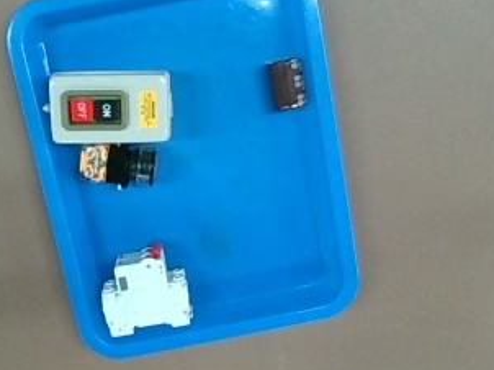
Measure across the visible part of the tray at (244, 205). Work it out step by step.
True size ≈ 26.4 cm
Opposite edges: (42, 186), (335, 126)
Apparent size = √((335 − 42)² + (186 − 126)²) = 299 px
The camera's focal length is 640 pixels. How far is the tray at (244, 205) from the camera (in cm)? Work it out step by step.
Distance from the camera = focal length × true size ÷ apparent size = 640 × 26.4 ÷ 299 = 56.5 cm
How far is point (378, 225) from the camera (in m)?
0.609
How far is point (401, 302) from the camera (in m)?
0.626
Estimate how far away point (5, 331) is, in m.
0.624
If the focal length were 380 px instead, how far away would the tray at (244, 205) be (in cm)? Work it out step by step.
Distance from the camera = focal length × true size ÷ apparent size = 380 × 26.4 ÷ 299 = 33.6 cm
